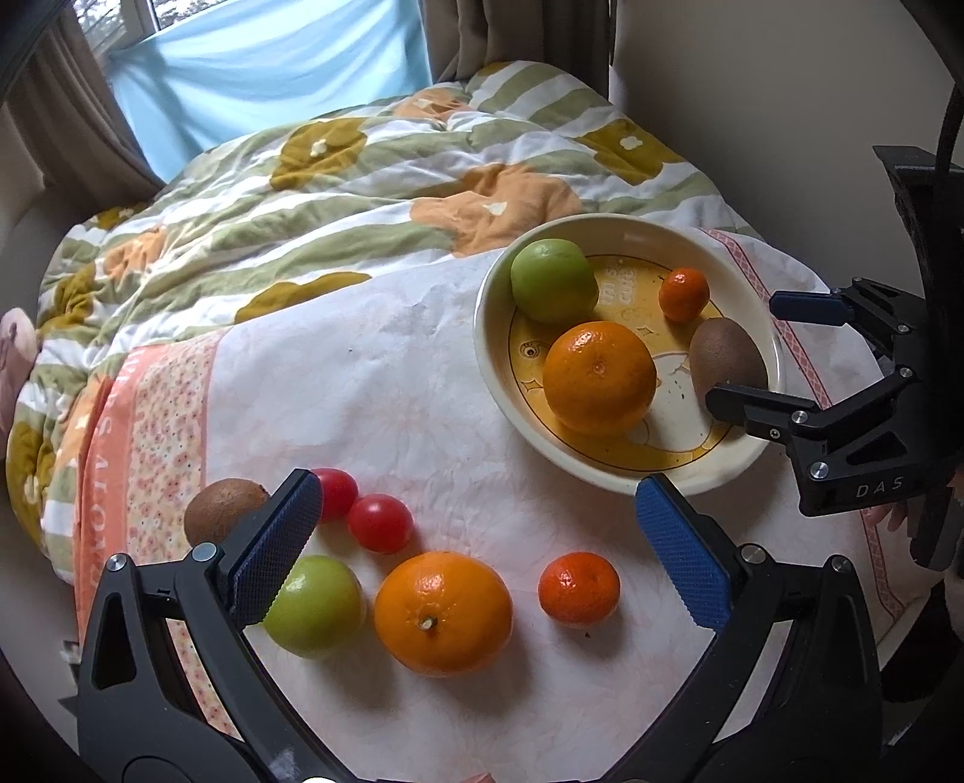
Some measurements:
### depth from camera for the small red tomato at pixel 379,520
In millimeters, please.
162 mm.

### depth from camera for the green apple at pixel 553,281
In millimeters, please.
196 mm.

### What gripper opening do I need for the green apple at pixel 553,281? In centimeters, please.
4.8 cm.

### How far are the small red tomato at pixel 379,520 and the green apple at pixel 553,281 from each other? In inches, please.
6.0 in.

